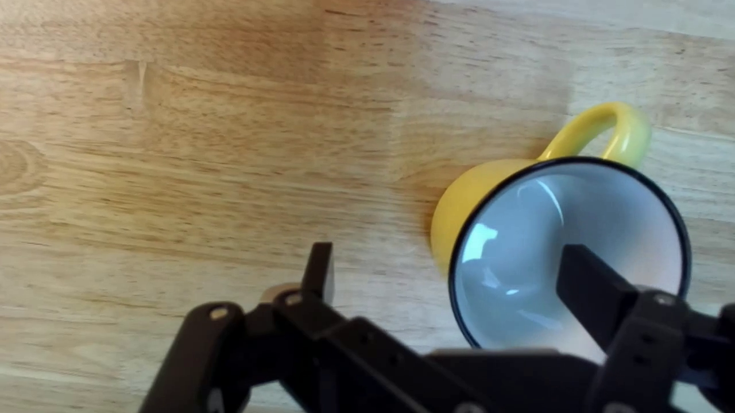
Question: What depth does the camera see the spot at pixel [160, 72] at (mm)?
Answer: 235

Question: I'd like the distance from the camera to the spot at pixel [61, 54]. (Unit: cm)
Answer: 23.2

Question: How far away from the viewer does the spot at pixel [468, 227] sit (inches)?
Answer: 6.4

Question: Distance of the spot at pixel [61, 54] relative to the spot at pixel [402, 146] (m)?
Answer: 0.195

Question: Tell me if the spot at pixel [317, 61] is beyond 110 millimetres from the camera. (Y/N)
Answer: Y

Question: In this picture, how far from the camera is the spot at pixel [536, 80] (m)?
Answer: 0.239

